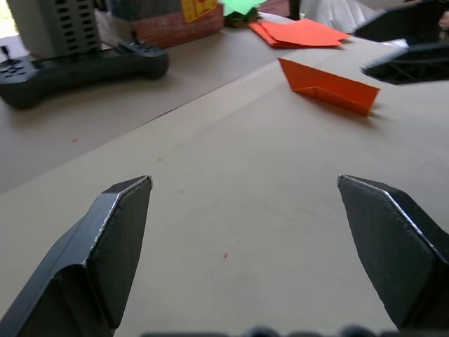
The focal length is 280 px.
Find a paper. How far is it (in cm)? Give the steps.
Pixel: (356, 96)
Edges: (284, 72), (373, 102)
Apparent size = √((373 − 284)² + (102 − 72)²) = 94 px
Physical size ≈ 12.1 cm
Distance from the camera = focal length × physical size ÷ apparent size = 280 × 12.1 ÷ 94 = 36.0 cm
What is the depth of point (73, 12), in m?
0.36
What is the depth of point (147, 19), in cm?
42.6
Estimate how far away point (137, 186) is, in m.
0.09
